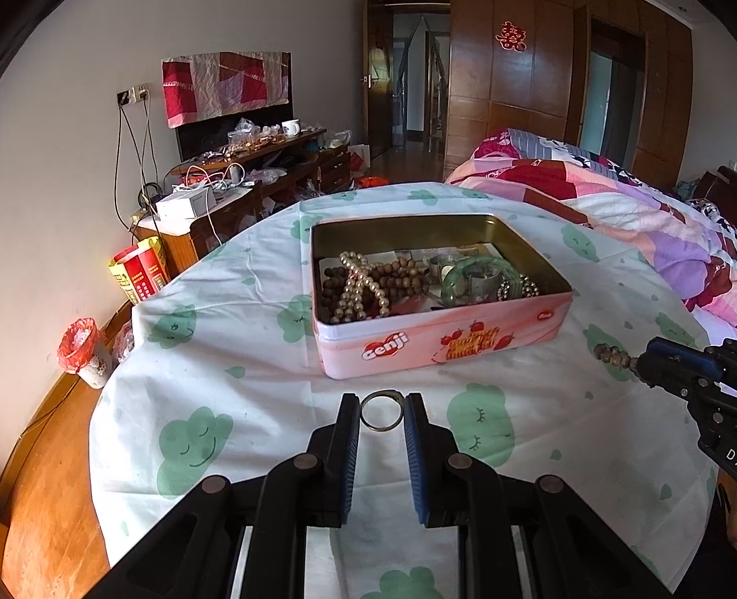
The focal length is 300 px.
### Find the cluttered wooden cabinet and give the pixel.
(259,187)

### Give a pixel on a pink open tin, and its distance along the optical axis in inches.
(440,352), 7.8 inches

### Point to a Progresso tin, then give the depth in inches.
Progresso tin not visible

